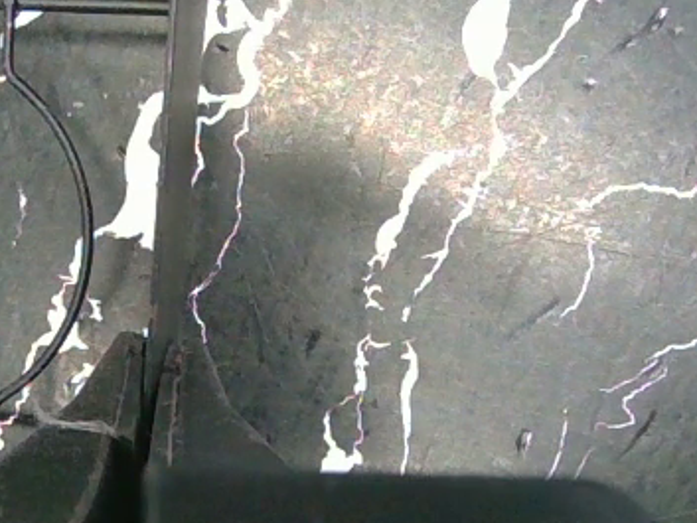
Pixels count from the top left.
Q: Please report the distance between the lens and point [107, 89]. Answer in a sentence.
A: Seen from the camera, point [107, 89] lies at a depth of 172 mm.
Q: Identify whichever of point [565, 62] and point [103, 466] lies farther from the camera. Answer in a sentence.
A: Comparing how far point [565, 62] and point [103, 466] are from the camera, the farther is point [565, 62].
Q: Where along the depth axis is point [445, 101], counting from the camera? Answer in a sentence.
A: From where the picture was taken, point [445, 101] is about 177 mm away.
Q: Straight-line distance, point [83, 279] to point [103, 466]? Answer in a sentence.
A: The distance from point [83, 279] to point [103, 466] is 97 mm.
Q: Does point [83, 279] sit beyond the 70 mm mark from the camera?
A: Yes
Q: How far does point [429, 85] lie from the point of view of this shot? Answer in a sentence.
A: Point [429, 85] appears at a camera distance of 176 mm.
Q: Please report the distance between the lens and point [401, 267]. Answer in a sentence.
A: From the viewpoint of this photo, point [401, 267] is 180 mm away.
